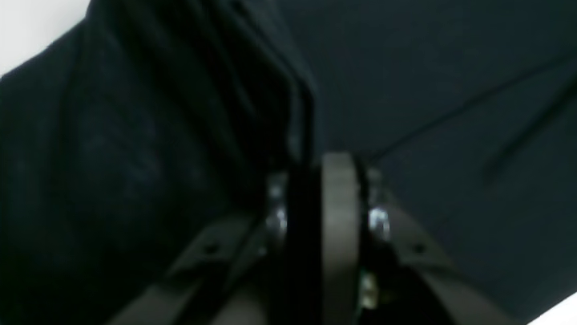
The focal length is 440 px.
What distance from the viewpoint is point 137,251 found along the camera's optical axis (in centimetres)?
15.0

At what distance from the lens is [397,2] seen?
0.184 metres

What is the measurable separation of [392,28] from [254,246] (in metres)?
0.130

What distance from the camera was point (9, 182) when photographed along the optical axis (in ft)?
0.501

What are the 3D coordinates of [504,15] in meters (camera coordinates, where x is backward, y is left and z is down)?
(-0.184, -0.093, -0.063)

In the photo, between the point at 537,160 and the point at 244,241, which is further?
the point at 537,160

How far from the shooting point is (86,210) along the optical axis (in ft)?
0.495

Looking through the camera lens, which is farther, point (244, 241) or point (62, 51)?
point (62, 51)

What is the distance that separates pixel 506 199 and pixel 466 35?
0.071 meters

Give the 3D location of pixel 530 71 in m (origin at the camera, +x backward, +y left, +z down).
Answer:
(-0.181, -0.103, -0.038)

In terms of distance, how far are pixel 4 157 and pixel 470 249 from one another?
0.176 m

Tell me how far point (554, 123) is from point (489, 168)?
0.034m

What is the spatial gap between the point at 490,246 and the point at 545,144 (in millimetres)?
49

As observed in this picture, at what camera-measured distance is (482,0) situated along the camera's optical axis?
0.606ft

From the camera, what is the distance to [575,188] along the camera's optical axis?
17.4 cm

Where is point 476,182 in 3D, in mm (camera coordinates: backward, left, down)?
(-176, -78, 8)

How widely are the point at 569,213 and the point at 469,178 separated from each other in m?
0.045

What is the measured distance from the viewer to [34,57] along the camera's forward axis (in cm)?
17.3

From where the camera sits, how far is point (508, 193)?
17.5 centimetres

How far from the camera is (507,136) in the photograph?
17.7 centimetres

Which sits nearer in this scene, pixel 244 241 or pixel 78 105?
pixel 244 241
